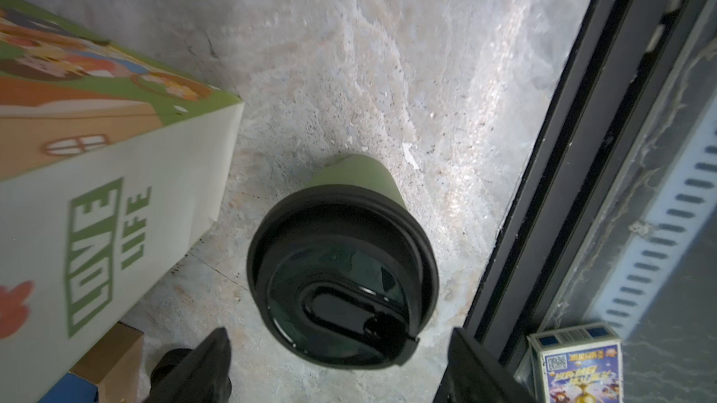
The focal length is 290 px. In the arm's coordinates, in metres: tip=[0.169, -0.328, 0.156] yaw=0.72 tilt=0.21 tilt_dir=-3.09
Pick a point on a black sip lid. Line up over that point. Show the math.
Black sip lid: at (342, 283)
Where the gripper would land: (344, 294)
Error right in the picture ~ 0.000 m
Error up in the picture ~ 0.004 m
Picture right, in the arm's axes = (cos(yaw), sin(yaw)) = (cos(0.72), sin(0.72)) = (0.752, 0.659)
Picture up, in the arm's axes = (-sin(yaw), cos(yaw)) = (-0.659, 0.752)
Move = error right * picture right + error up * picture up = 0.000 * (0.752, 0.659) + 0.004 * (-0.659, 0.752) = (-0.003, 0.003) m
Target = tip + move = (0.169, -0.328) + (-0.003, 0.003) = (0.166, -0.325) m
Distance to move = sqrt((-0.003)**2 + 0.003**2) = 0.004 m
Lined up to begin with (within 0.02 m)? 0.004 < 0.02, so yes
